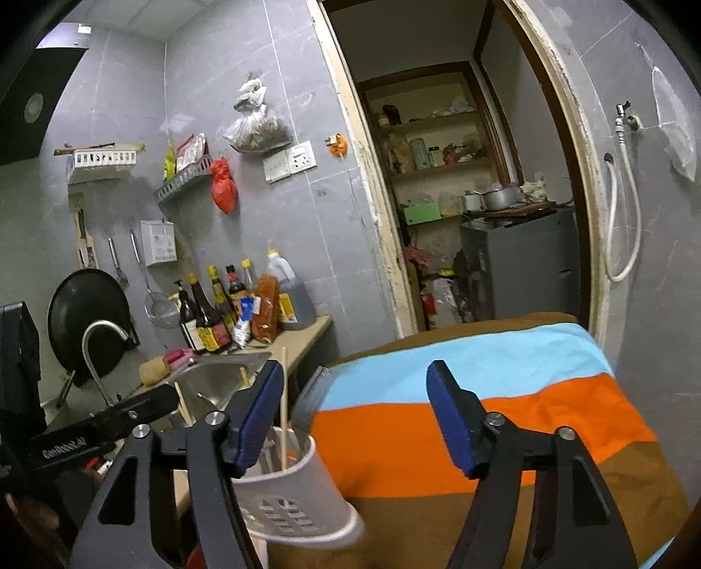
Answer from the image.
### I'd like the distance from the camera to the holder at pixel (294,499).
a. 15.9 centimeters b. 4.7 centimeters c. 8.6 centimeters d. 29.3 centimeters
a.

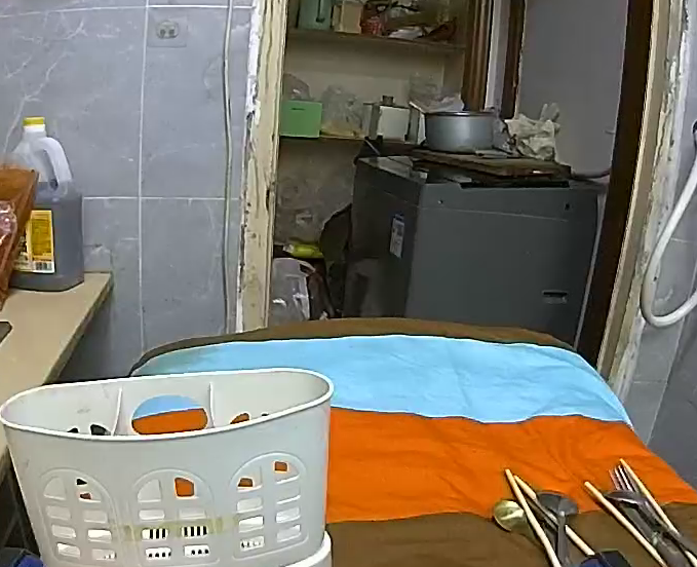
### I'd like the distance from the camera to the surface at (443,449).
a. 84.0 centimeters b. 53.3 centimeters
b.

